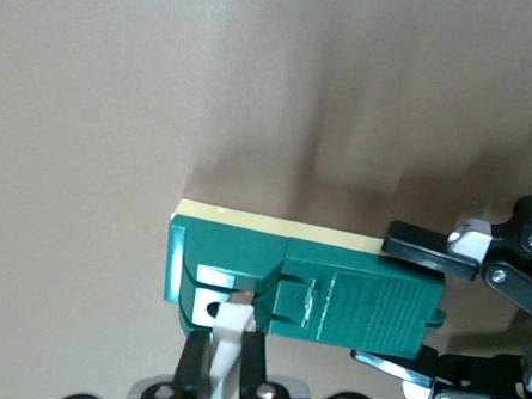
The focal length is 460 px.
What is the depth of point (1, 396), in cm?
28.9
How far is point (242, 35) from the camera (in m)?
0.19
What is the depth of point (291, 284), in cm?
19.3
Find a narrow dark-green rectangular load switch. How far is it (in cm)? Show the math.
Position in the image: (324, 286)
Edge pixels: (167, 262), (440, 297)
Size in the image = sqrt((440 - 167)**2 + (297 - 262)**2) = 275 px
Real size ~ 11.6 cm
Distance from the camera = focal length * real size / size in the image = 460 * 11.6 / 275 = 19.4 cm
